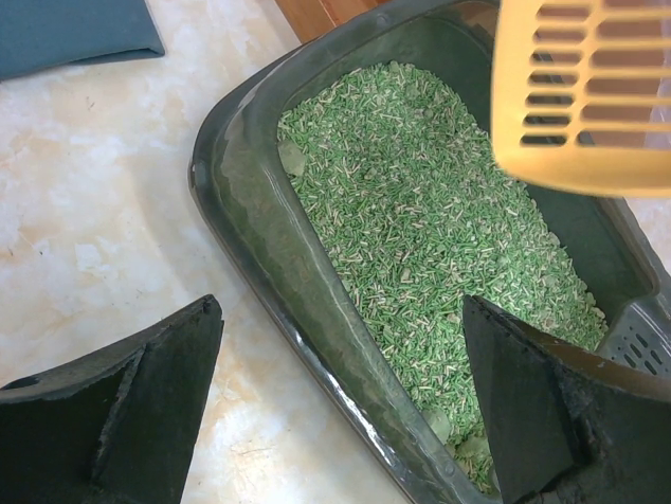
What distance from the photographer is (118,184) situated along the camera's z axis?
10.70 inches

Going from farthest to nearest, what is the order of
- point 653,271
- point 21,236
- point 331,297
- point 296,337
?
point 653,271 > point 21,236 > point 296,337 > point 331,297

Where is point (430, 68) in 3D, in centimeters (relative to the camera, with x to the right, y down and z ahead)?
(7.9, -15.4, 34.4)

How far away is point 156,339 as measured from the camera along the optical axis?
10.2 cm

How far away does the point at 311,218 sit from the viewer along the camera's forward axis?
30.0 centimetres

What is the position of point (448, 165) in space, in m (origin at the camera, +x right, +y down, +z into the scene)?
(0.090, -0.069, 0.328)

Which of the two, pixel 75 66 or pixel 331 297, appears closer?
pixel 331 297

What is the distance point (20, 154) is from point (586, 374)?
314 millimetres

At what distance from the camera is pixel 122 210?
0.885ft

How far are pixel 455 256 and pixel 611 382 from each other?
230mm

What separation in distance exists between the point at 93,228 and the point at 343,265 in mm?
165

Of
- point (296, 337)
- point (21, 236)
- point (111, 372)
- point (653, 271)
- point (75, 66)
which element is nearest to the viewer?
point (111, 372)

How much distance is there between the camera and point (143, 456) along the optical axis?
0.302 feet

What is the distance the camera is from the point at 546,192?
0.34 m

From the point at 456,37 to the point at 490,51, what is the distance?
0.03m

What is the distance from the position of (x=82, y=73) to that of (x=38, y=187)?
84 mm

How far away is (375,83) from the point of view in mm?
328

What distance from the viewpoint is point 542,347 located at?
93 mm

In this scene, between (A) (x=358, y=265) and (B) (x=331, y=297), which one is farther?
(A) (x=358, y=265)

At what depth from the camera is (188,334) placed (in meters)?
0.12

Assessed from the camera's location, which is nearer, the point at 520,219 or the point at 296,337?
the point at 296,337

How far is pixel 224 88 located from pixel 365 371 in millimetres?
229

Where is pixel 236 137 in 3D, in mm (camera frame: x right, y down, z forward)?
(-48, -56, 202)
